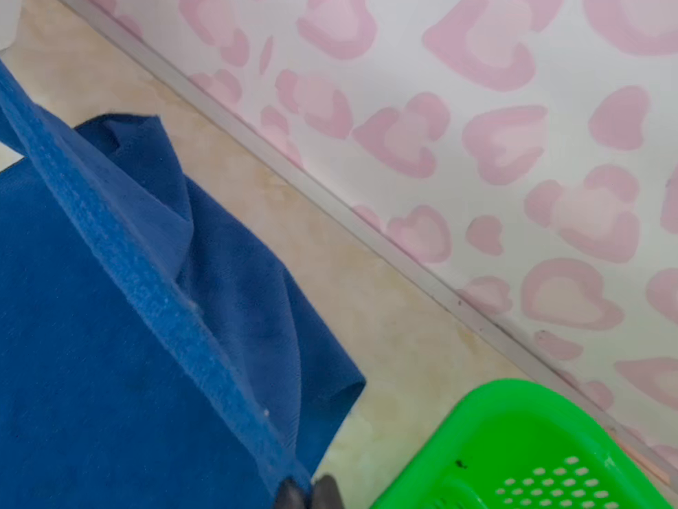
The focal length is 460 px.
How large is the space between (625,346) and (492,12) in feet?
0.870

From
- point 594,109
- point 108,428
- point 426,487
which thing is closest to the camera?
point 426,487

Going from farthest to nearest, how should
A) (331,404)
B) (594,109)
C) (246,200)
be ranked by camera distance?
(246,200)
(331,404)
(594,109)

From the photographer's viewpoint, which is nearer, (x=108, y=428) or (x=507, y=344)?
(x=108, y=428)

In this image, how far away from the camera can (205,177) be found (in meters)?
0.368

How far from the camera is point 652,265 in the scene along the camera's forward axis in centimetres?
33.3

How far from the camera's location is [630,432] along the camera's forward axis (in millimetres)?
442

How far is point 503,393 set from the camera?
0.872ft

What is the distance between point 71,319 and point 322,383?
170mm

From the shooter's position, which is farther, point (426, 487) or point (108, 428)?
point (108, 428)

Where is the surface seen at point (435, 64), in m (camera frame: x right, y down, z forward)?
(0.064, -0.121, 0.317)

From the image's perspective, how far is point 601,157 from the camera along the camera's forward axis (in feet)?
1.000

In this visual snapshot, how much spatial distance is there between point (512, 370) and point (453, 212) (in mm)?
132

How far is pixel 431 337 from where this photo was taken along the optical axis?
1.257 ft

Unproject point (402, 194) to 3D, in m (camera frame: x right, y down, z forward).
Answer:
(0.053, -0.048, 0.400)

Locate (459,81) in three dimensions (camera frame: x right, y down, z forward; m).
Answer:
(0.080, -0.110, 0.316)

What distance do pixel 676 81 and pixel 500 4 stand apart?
10.2 cm

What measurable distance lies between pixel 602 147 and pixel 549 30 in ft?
0.253

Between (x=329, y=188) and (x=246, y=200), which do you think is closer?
(x=246, y=200)

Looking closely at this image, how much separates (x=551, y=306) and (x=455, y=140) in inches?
6.21

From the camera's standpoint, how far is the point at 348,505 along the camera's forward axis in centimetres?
30.0

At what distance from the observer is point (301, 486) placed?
0.295 feet

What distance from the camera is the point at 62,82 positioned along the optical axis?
356 millimetres
